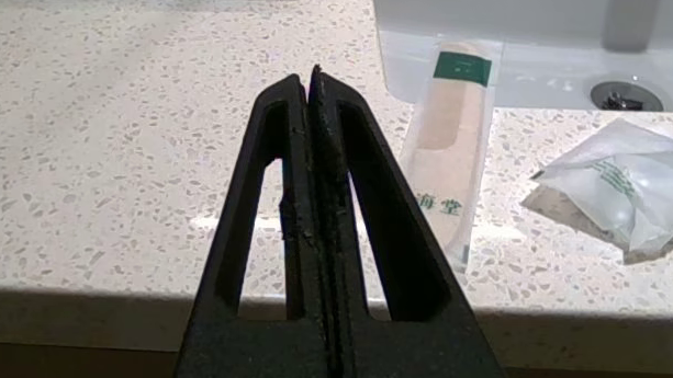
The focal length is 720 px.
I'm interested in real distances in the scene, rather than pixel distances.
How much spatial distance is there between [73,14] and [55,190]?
6.35 inches

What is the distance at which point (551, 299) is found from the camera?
0.288m

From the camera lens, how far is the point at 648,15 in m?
0.637

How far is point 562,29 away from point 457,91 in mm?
314

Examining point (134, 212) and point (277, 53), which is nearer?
point (134, 212)

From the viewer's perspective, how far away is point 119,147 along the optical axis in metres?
0.335

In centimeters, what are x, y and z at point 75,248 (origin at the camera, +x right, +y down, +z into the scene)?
(-10.9, 2.5, 28.7)

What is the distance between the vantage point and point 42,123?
1.130 feet

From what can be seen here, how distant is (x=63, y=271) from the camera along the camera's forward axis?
0.278 meters

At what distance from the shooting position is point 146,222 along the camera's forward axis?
0.300m

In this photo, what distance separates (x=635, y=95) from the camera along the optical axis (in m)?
0.615

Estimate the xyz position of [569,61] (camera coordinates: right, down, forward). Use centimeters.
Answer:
(20.0, -11.2, 64.2)

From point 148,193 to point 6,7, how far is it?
20.5 cm

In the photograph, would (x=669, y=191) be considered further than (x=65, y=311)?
Yes

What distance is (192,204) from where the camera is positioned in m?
0.312

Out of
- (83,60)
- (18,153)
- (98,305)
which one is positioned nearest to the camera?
(98,305)

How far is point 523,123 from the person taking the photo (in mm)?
370

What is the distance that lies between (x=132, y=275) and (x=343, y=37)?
0.675ft

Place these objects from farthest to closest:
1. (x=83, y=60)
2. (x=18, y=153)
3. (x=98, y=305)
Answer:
(x=83, y=60) → (x=18, y=153) → (x=98, y=305)

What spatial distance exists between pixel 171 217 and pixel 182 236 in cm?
1.2

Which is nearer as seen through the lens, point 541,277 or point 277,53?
point 541,277

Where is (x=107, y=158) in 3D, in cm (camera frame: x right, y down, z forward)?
(-11.0, -1.5, 32.9)

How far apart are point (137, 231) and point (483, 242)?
0.476ft
